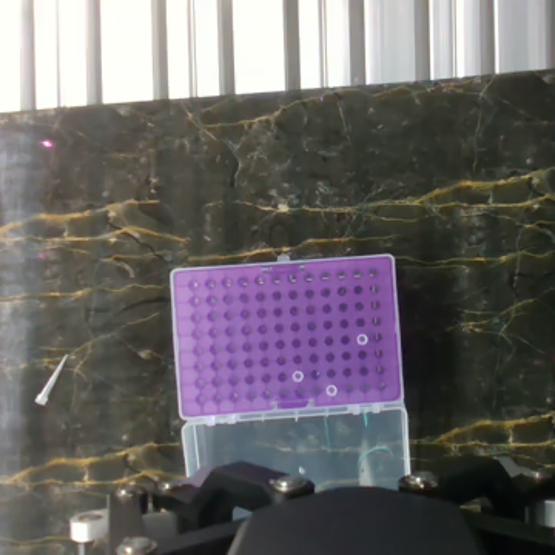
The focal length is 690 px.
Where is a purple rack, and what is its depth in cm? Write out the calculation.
Pixel: (287, 324)
Opposite edges: (177, 344), (398, 329)
Size in the image = √((398 − 177)² + (344 − 329)²) = 222 px
Physical size ≈ 12.1 cm
Distance from the camera = focal length × physical size / size in the image = 690 × 12.1 / 222 = 37.6 cm
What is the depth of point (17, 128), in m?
0.421
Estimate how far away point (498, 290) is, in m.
0.426
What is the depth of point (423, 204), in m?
0.426
